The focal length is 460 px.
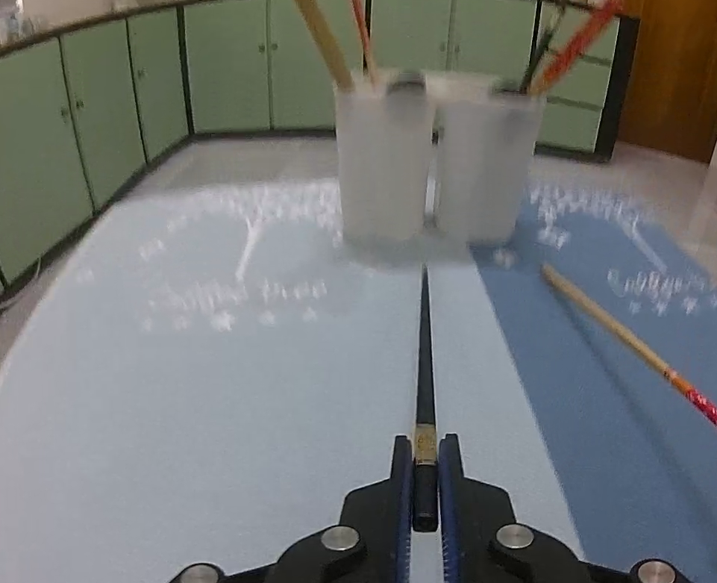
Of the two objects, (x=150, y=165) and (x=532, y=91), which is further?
(x=150, y=165)

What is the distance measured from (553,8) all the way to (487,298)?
6.292 ft

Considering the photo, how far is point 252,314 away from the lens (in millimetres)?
295

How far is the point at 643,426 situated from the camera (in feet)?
0.69

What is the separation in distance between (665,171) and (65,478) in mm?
2669

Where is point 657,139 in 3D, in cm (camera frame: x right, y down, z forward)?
(178.8, -99.0, 226.5)

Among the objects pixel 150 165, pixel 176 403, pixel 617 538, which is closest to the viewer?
pixel 617 538

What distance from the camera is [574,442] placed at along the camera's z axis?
20.5cm

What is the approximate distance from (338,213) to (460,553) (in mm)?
351

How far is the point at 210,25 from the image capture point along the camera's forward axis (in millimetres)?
1881

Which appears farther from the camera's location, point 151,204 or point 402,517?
point 151,204

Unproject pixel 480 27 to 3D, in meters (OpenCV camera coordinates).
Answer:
(0.482, -1.164, 1.705)

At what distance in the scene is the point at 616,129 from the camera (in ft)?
6.00

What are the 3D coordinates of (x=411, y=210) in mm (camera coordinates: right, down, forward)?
(40, -63, 349)

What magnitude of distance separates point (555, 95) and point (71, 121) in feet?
6.51

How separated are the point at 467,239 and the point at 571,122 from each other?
6.258 feet

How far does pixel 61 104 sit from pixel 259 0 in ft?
3.40

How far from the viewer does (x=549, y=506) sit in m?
0.18

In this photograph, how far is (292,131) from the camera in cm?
217.5

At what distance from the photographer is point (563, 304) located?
0.30 m

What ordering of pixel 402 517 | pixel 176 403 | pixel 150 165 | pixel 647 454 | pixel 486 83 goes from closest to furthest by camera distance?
pixel 402 517 < pixel 647 454 < pixel 176 403 < pixel 486 83 < pixel 150 165

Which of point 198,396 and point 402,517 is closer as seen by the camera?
point 402,517

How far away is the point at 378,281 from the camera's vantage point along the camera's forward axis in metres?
0.32
